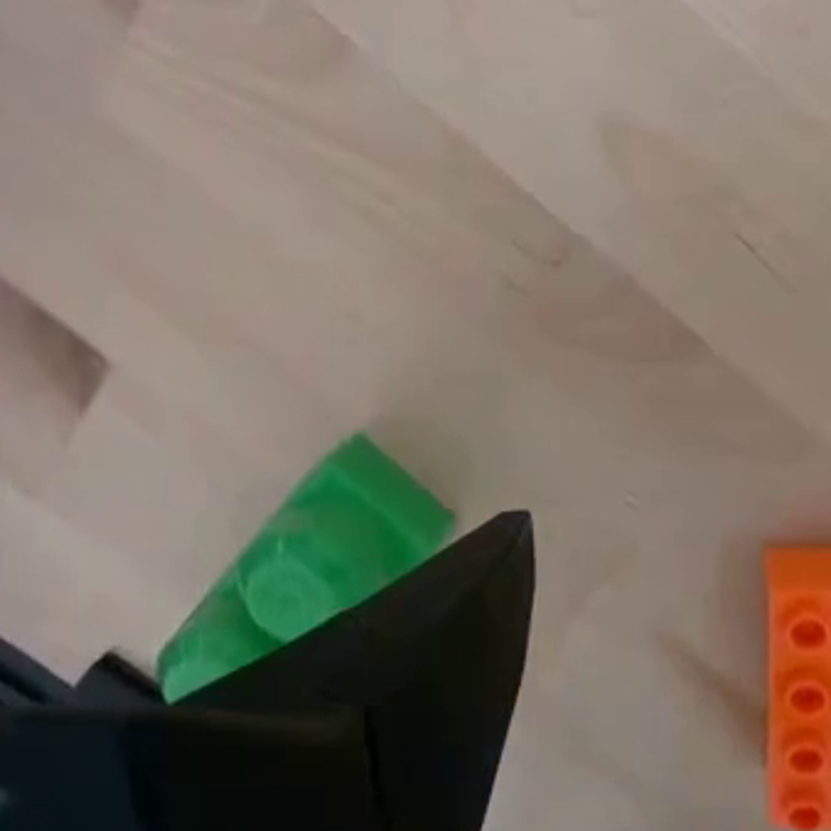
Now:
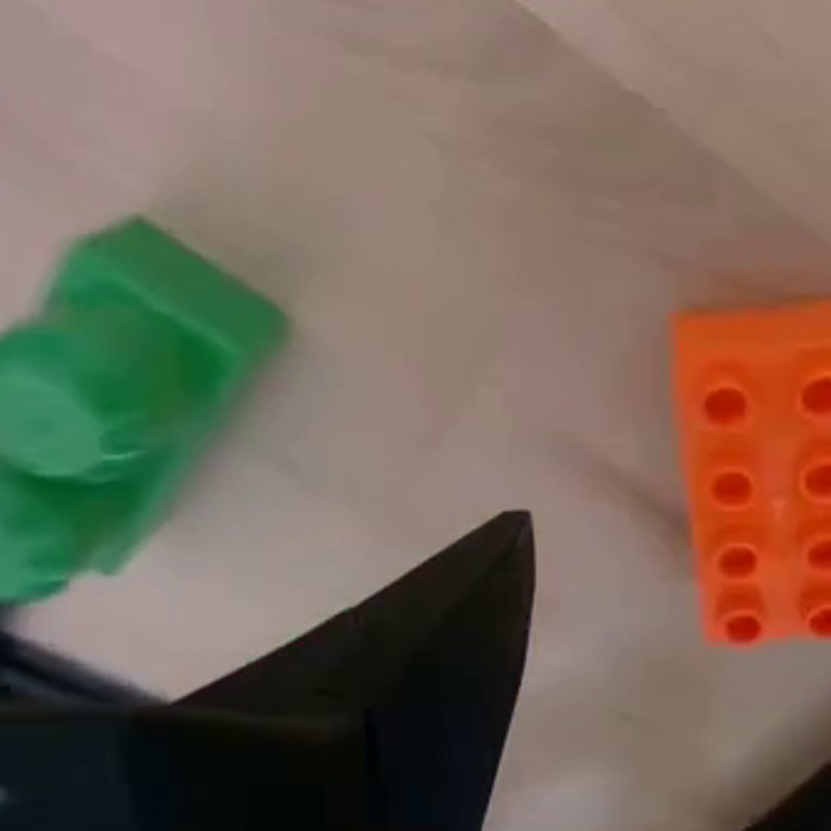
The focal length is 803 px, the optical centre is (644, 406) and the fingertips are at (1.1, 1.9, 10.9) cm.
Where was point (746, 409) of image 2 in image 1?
[823, 637]
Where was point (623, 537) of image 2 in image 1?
[706, 725]
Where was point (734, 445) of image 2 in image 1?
[812, 664]
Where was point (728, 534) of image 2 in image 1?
[800, 736]
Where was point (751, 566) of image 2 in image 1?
[816, 765]
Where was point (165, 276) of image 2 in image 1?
[374, 479]
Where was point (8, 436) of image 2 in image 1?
[266, 613]
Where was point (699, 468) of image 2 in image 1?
[781, 680]
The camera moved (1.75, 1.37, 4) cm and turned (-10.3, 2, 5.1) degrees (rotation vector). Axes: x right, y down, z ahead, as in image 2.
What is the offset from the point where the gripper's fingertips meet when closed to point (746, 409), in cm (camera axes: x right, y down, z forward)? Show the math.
In image 1: (823, 637)
Lens distortion: small
Corrected for the turn = (823, 637) rotated by (10.3, -2, -5.1) degrees = (801, 471)
Parallax in y = 471 − 409 = 62 px
Pixels from centre = 471 − 406 = 65 px
Depth = (focal length × move down − pixels from centre × move ahead) / parallax = (803 × 1.37 − 65 × 4) / 62 = (1100.11 − 260) / 62 = 840.11 / 62 = 13.6 cm
Right of the camera = (x − centre x) × depth / focal length = (746 − 644) × 13.6 / 803 = 1.7 cm
Down from the camera = (y − centre y) × depth / focal length = (409 − 406) × 13.6 / 803 = 0.1 cm
Offset = (right, down, depth) − fingertips = (1.7, 0.1, 13.6) − (1.1, 1.9, 10.9) = (0.6, -1.8, 2.7) cm
Would closing now pinch that exact spot? no
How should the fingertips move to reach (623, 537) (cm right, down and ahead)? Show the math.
In image 1: (706, 725)
Lens distortion: small
Corrected for the turn = (706, 725) rotated by (10.3, -2, -5.1) degrees = (696, 562)
Parallax in x = 696 − 623 = 73 px
Pixels from centre = 696 − 644 = 52 px
Depth = (focal length × move right − pixels from centre × move ahead) / parallax = (803 × 1.75 − 52 × 4) / 73 = (1405.25 − 208) / 73 = 1197.25 / 73 = 16.4 cm
Right of the camera = (x − centre x) × depth / focal length = (623 − 644) × 16.4 / 803 = -0.4 cm
Down from the camera = (y − centre y) × depth / focal length = (537 − 406) × 16.4 / 803 = 2.7 cm
Offset = (right, down, depth) − fingertips = (-0.4, 2.7, 16.4) − (1.1, 1.9, 10.9) = (-1.5, 0.8, 5.5) cm
Would closing now pinch that exact spot? no
